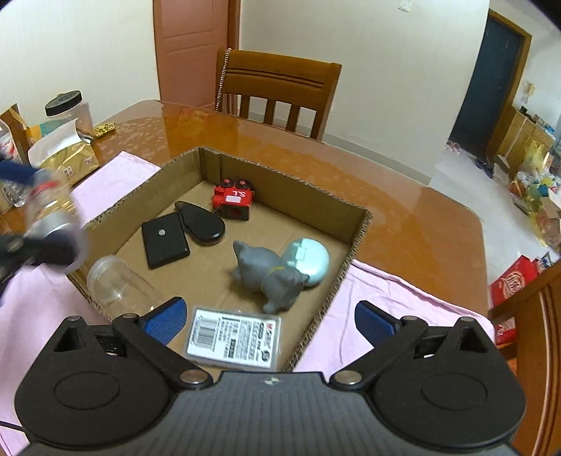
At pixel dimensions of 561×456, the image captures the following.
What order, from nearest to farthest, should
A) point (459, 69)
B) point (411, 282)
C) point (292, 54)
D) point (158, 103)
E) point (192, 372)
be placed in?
point (192, 372) → point (411, 282) → point (158, 103) → point (459, 69) → point (292, 54)

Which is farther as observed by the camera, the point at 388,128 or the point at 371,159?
the point at 371,159

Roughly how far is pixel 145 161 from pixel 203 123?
182mm

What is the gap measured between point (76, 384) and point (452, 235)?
0.486 meters

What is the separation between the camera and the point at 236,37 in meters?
1.614

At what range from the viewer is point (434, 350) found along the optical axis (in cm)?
8.4

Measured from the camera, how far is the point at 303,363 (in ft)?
0.779

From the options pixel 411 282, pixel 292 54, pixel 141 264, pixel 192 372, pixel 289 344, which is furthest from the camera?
pixel 292 54

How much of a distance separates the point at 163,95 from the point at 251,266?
165.0 cm

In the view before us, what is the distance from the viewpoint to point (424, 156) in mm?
1672

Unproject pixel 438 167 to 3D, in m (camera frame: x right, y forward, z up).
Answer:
(1.548, 2.012, 0.683)

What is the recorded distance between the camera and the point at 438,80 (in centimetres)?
122.6

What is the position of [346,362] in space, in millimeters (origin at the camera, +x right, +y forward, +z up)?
(75, 237, -124)

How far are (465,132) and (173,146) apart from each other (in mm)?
3784

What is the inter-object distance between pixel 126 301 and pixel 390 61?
1.915 meters

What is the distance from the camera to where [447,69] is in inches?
44.65

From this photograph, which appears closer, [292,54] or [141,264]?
[141,264]

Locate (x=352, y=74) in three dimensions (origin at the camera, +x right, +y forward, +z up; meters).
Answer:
(0.567, 1.527, 1.182)

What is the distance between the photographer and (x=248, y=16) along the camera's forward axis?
1.482m

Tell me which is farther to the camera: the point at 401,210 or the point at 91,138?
the point at 91,138

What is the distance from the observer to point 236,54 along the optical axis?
2.129 ft

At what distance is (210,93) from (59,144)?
176.8 cm

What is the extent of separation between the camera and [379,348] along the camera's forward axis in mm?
75
